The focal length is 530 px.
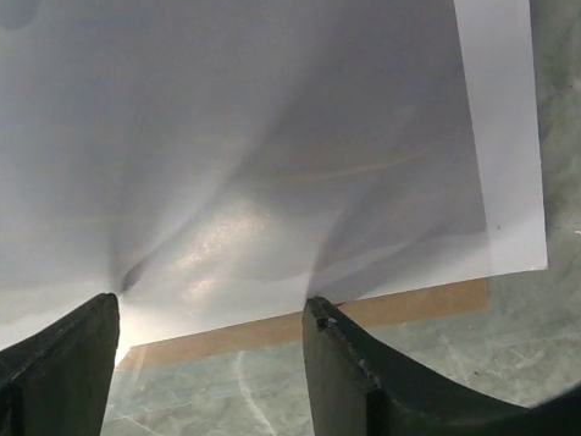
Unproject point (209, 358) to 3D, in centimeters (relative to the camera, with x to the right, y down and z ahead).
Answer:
(-2.7, 4.6, 16.9)

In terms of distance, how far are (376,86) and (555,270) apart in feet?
0.236

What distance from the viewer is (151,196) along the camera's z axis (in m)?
0.131

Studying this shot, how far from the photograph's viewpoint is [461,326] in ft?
0.518

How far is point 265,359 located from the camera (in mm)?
169

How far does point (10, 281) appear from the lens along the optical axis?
0.487ft

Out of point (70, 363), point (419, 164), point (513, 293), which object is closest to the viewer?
point (70, 363)

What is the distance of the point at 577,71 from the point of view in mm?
115

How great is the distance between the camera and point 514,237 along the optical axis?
139mm

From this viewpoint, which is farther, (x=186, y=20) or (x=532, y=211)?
(x=532, y=211)

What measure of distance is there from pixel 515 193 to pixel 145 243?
9.3cm

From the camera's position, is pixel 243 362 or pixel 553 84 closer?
pixel 553 84

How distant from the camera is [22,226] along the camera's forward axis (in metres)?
0.137

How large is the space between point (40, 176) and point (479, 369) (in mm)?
139

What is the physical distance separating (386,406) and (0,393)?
0.056 m

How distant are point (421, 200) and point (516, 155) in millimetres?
23

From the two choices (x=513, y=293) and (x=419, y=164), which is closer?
(x=419, y=164)

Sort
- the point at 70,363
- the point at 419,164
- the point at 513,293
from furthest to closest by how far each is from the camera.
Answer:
the point at 513,293
the point at 419,164
the point at 70,363

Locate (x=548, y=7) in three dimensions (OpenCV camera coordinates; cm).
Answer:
(4.9, -4.0, 10.8)

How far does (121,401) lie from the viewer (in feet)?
0.607

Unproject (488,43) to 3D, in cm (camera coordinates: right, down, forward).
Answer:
(3.9, -3.4, 11.1)

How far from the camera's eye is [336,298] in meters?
0.152
